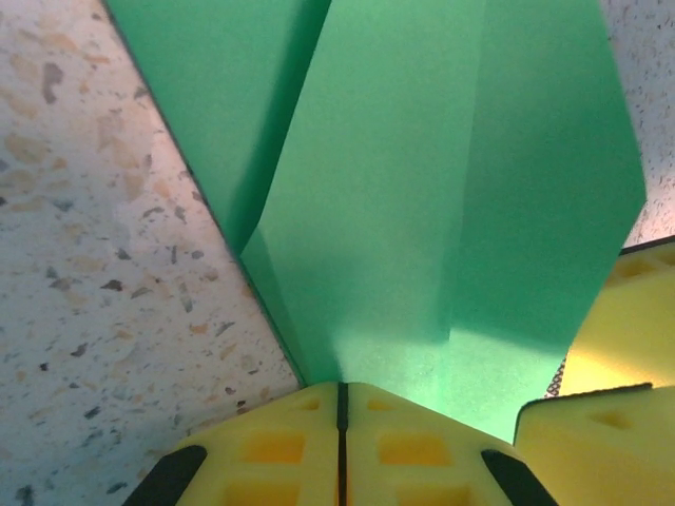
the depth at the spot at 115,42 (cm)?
5.7 cm

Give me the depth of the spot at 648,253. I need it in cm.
11.2 cm

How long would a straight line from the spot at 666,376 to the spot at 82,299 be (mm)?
131 mm

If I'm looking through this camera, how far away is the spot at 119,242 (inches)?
2.5 in

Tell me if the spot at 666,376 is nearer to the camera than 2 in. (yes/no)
no

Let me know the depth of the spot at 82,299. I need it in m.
0.062 m

